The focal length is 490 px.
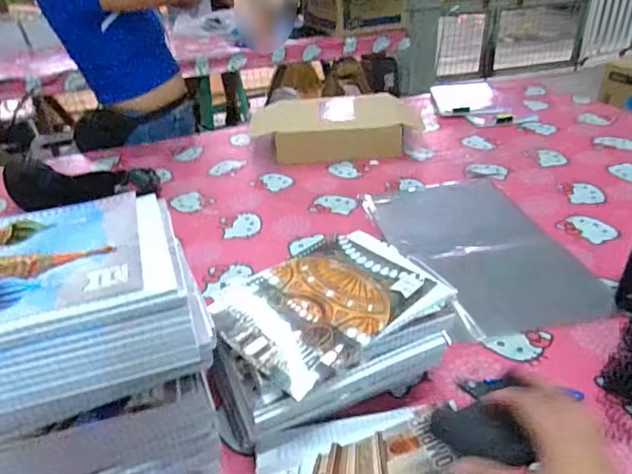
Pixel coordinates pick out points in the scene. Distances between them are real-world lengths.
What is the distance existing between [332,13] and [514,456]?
2025 mm

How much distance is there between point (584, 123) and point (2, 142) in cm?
219.1

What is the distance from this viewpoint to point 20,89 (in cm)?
195.4

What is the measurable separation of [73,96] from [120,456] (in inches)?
75.20

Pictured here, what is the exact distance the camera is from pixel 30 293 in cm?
34.3

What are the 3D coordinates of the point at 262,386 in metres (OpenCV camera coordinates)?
(-0.046, 0.129, 0.424)

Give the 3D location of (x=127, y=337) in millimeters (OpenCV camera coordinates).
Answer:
(-135, 72, 348)

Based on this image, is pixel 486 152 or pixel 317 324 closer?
pixel 317 324

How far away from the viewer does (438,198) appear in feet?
2.942

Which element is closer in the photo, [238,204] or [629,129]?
[238,204]

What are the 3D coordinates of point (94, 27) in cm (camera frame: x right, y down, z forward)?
(-48.4, -45.7, 106.1)

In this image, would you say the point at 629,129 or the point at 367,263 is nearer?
the point at 367,263

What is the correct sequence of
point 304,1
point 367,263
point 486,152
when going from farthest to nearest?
point 304,1 → point 486,152 → point 367,263

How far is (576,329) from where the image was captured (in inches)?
23.74

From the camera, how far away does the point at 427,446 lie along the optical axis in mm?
452

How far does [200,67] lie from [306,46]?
45.5cm

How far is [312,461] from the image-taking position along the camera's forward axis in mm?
443

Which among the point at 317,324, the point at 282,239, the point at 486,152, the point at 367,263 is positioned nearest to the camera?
the point at 317,324

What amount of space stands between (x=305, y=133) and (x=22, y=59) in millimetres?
2024

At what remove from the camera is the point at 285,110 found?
3.703ft

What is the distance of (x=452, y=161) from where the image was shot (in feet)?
3.363

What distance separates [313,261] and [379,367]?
0.465ft

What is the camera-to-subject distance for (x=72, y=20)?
1.075 metres
